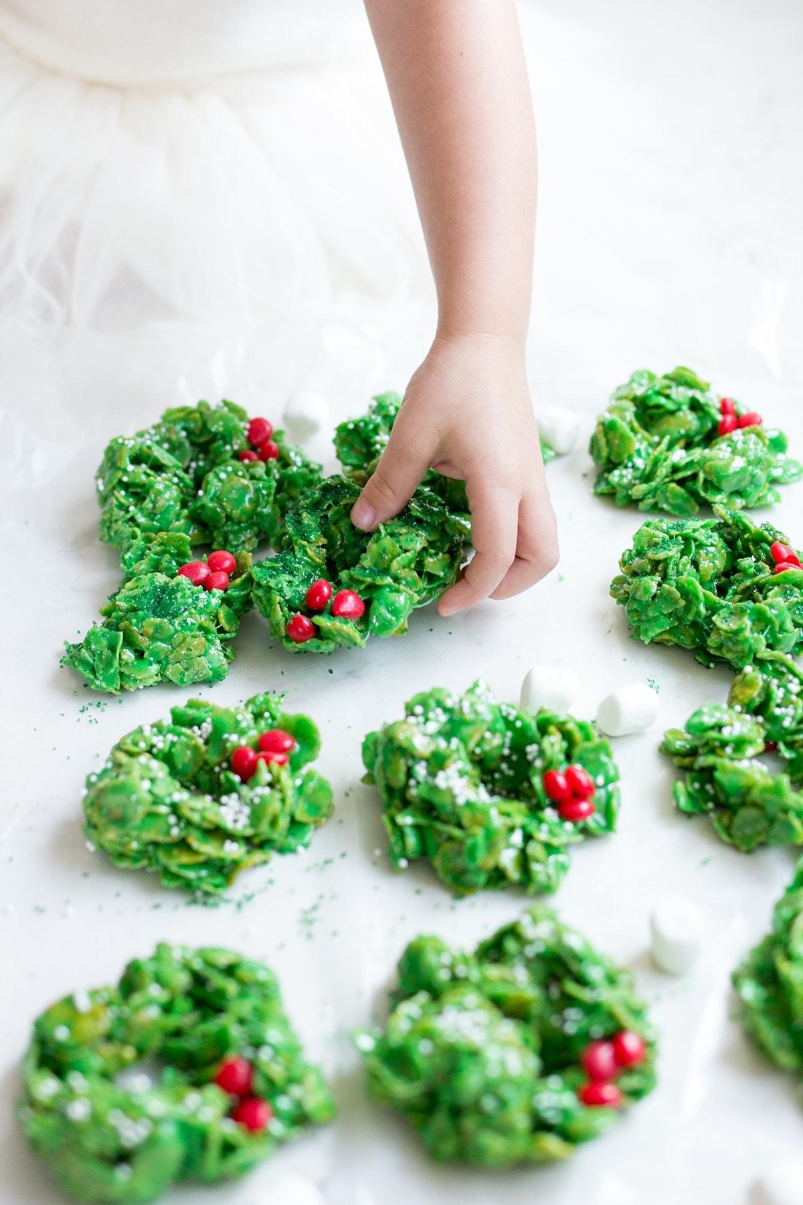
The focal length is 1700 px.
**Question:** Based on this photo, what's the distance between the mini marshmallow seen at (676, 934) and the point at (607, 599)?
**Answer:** 12 centimetres

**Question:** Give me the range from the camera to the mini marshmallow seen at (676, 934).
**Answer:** 35 centimetres

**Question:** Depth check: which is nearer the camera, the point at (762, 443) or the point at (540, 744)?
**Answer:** the point at (540, 744)

